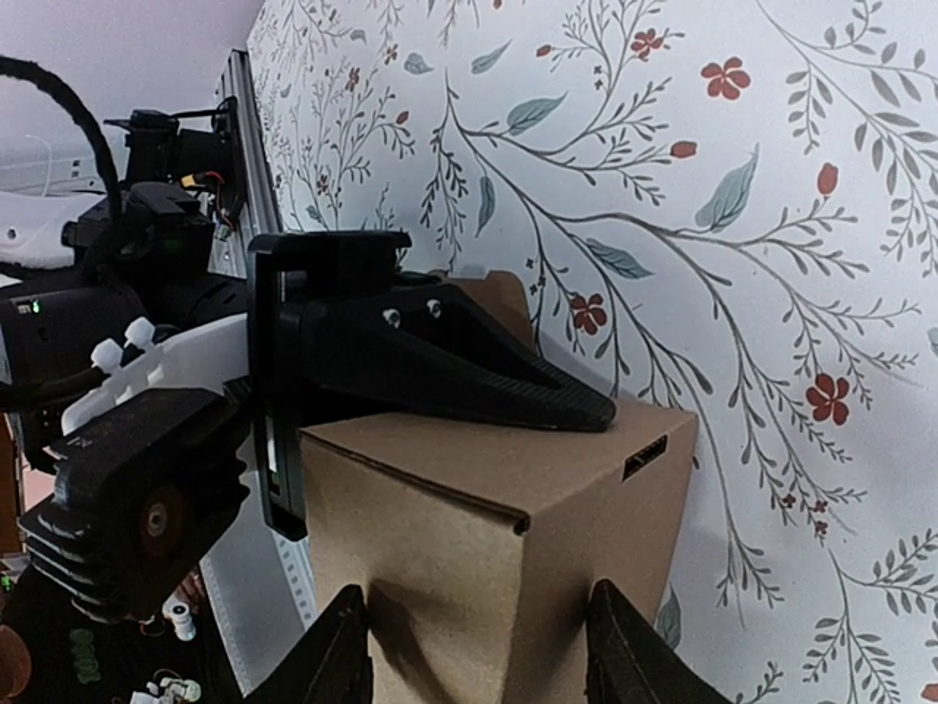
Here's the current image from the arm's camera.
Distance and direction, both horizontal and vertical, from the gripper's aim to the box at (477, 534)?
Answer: left by 0.0 cm, up by 3.1 cm
